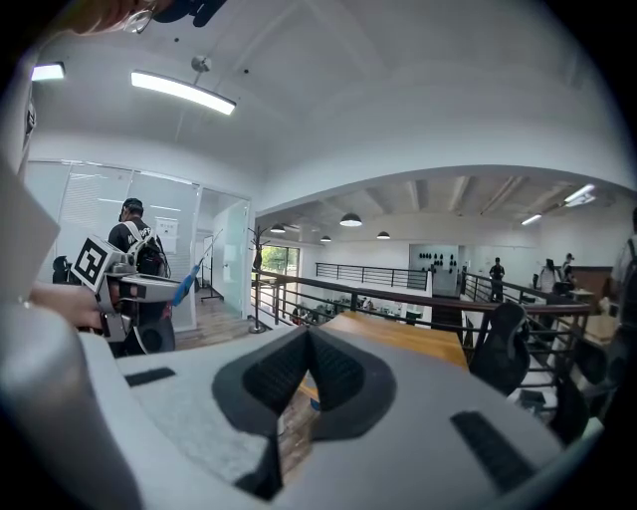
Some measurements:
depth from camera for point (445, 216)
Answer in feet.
16.1 feet.
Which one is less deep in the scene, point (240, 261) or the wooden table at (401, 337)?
The wooden table at (401, 337).
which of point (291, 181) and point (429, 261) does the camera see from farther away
Point (429, 261).
